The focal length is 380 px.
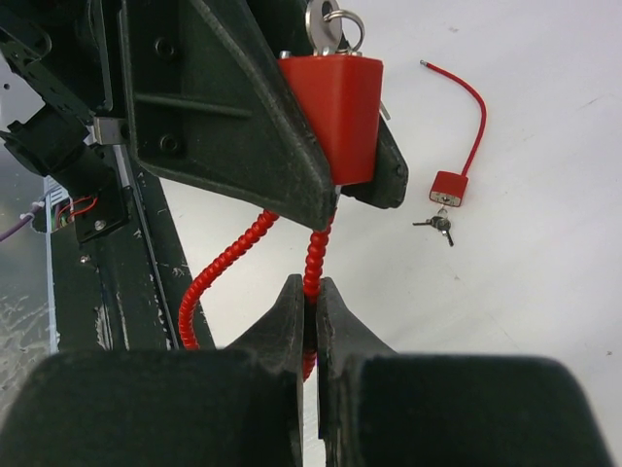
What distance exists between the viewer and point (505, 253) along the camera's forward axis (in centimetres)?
36.4

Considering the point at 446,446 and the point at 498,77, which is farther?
the point at 498,77

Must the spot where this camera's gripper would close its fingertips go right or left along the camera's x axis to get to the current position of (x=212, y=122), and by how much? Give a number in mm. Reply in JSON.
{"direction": "left", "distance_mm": 30}

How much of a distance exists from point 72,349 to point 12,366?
7.4 centimetres

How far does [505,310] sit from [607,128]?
255 mm

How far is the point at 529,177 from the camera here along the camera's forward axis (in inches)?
15.91

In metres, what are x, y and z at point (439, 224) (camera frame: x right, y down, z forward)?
(0.130, -0.014, 0.394)

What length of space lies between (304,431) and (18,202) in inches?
21.89

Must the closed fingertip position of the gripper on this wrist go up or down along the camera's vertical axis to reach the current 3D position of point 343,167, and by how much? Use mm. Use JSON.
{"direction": "up", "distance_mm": 36}

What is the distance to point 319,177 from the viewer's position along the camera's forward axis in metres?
0.09

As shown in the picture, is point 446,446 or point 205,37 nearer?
point 446,446

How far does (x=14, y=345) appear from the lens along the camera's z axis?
1.399ft

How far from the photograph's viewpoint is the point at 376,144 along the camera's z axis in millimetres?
102

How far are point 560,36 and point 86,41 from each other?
579 millimetres

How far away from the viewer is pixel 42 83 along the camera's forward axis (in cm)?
23.1

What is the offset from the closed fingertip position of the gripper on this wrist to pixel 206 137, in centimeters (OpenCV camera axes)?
(-3.3, -5.0, -3.0)

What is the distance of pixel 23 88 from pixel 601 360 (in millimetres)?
599

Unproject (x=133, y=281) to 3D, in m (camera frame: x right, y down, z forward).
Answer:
(-0.211, 0.051, 0.442)

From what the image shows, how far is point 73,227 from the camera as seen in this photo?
51.2 cm

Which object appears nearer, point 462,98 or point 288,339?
point 288,339

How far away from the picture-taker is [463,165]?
431 mm

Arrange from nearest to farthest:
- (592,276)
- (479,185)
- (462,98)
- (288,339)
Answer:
1. (288,339)
2. (592,276)
3. (479,185)
4. (462,98)

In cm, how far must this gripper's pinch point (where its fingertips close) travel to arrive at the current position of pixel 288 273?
25.8

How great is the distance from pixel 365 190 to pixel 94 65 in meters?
0.20

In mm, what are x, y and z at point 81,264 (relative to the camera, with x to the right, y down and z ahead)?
(-292, 33, 472)

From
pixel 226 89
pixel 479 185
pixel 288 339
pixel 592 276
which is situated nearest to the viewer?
pixel 288 339

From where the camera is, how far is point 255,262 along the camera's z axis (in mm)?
422
